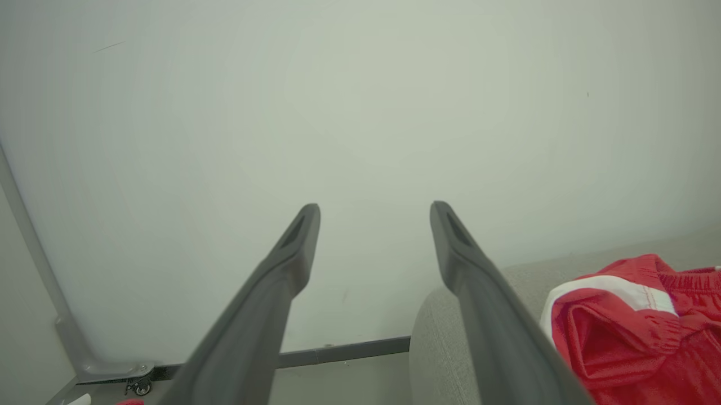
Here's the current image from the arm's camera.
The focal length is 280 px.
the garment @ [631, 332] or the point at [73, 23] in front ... the garment @ [631, 332]
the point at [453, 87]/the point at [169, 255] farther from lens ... the point at [169, 255]
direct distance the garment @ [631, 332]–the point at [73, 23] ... 99cm
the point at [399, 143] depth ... 64cm
